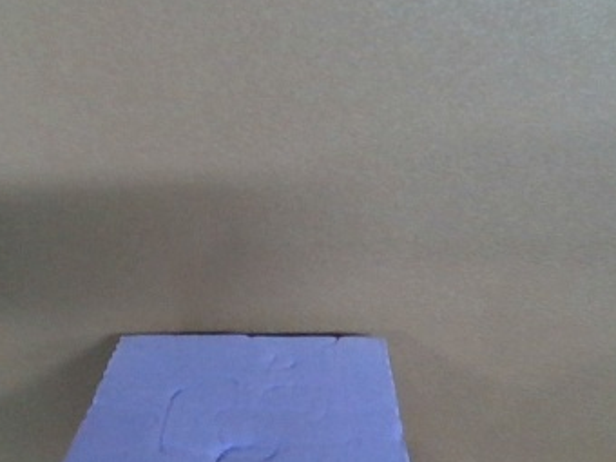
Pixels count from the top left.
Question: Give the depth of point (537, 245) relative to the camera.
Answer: 17.2 cm

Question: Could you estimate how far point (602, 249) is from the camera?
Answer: 17.2 cm

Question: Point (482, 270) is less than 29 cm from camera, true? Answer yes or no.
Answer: yes

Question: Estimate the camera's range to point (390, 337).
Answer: 17.6 cm

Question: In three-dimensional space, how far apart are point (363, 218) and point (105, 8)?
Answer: 7.6 cm

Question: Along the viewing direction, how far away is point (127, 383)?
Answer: 14.2 cm

